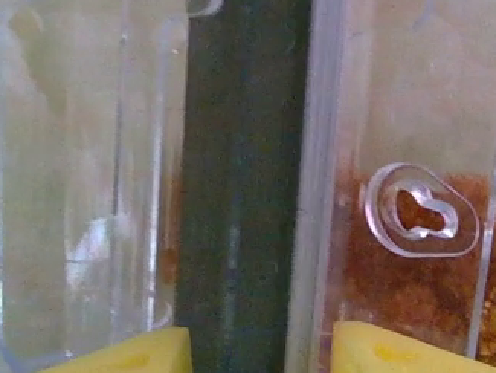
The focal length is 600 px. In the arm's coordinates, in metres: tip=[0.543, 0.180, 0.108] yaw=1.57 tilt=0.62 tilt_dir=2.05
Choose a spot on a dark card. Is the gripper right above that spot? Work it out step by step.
Dark card: at (248, 179)
Going straight down, the gripper lands at: (262, 351)
Error right in the picture: about -0.004 m
Error up in the picture: about 0.029 m
Picture right, in the arm's axes = (cos(yaw), sin(yaw)) = (cos(1.57), sin(1.57)) = (0.001, 1.000)
Picture up, in the arm's axes = (-sin(yaw), cos(yaw)) = (-1.000, 0.001)
Move = error right * picture right + error up * picture up = -0.004 * (0.001, 1.000) + 0.029 * (-1.000, 0.001) = (-0.029, -0.004) m
Target = tip + move = (0.543, 0.180) + (-0.029, -0.004) = (0.514, 0.176) m
Length of the move = sqrt((-0.029)^2 + (-0.004)^2) = 0.029 m
Lined up (within 0.02 m)? 0.029 >= 0.02, so no
